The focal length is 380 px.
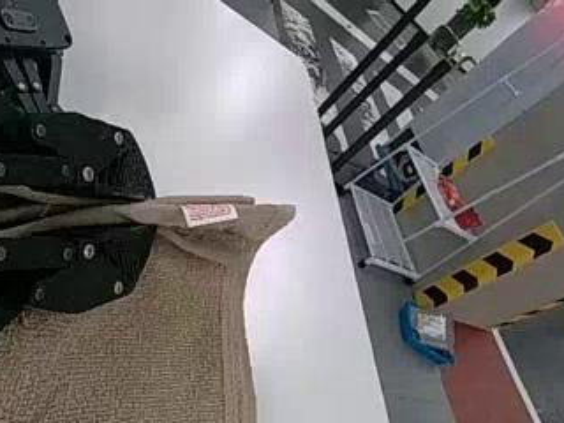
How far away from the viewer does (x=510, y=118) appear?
6.777ft

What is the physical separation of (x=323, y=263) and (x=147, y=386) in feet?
0.816

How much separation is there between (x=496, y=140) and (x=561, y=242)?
2.187 ft

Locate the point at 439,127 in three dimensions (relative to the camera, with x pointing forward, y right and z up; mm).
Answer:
(2370, 983, 522)

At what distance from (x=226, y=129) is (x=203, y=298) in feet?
0.847

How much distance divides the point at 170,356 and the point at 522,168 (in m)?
2.144

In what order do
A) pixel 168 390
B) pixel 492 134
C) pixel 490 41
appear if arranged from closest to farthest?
pixel 168 390 < pixel 492 134 < pixel 490 41

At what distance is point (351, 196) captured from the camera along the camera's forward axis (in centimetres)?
239.0

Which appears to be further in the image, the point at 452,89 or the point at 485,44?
the point at 485,44

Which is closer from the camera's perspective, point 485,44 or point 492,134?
point 492,134

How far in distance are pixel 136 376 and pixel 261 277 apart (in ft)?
0.531

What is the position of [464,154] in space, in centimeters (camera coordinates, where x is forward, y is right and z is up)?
(223.6, 107.3, 33.7)

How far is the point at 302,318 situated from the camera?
0.376 meters

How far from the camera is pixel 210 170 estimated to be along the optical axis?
424 mm

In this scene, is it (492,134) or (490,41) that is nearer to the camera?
(492,134)

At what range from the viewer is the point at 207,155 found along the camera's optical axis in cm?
43.4

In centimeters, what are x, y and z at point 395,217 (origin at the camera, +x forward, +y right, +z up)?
(248.1, 73.7, -4.0)

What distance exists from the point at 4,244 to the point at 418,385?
196.1 cm

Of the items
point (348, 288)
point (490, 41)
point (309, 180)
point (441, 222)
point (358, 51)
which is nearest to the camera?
point (348, 288)

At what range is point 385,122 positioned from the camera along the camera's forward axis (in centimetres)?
214.9

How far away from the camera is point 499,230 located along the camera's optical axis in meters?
1.896

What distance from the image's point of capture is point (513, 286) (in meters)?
2.050

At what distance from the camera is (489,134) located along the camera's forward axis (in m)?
2.136
